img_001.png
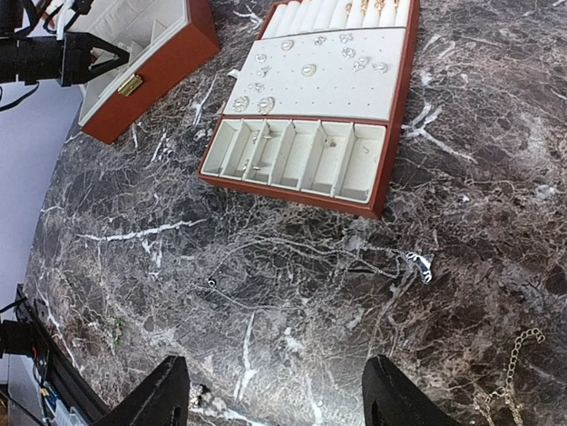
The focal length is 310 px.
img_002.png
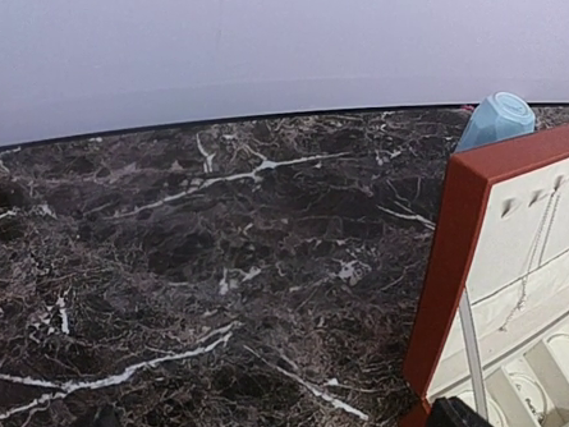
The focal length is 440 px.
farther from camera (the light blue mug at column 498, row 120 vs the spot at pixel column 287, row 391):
The light blue mug at column 498, row 120
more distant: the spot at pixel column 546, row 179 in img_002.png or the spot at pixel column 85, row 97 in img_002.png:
The spot at pixel column 85, row 97 in img_002.png
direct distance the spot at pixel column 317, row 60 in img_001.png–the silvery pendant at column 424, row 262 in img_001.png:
6.9 in
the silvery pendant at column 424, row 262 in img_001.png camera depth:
6.8 in
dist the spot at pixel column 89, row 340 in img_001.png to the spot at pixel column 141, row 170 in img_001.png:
9.0 in
